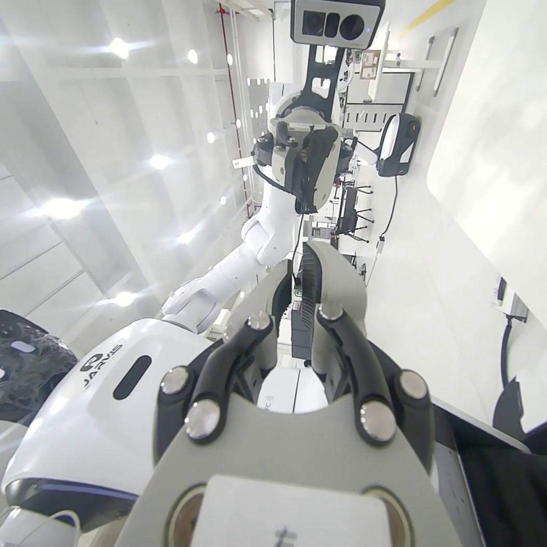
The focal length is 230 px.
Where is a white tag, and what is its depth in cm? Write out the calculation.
Position in the image: (240, 512)
Edge pixels: (200, 510), (386, 510)
Size in pixels = 386 - 200 = 186 px
True size ≈ 3.6 cm
Distance = focal length × true size / size in pixels = 230 × 3.6 / 186 = 4.5 cm
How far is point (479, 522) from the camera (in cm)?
45.3
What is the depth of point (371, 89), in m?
2.49
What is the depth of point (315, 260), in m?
0.11
